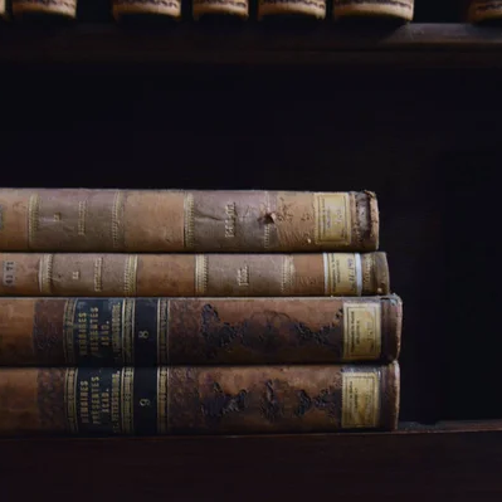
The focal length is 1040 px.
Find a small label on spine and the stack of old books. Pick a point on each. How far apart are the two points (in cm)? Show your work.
Small label on spine: at (360, 399), depth ≈ 63.9 cm
Stack of old books: at (166, 316), depth ≈ 63.3 cm
Gap across the image ≈ 12.9 cm
Depth gap = 63.9 - 63.3 = 0.6 cm
Distance = √(gap across the image² + depth gap²) = √(12.9² + 0.6²) = 12.9 cm
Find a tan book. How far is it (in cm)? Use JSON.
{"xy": [180, 274], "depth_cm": 64.5}
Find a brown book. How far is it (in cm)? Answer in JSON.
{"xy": [162, 329], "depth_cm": 63.2}
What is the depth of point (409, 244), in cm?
80.2
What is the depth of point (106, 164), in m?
0.781
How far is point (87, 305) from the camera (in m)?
0.633
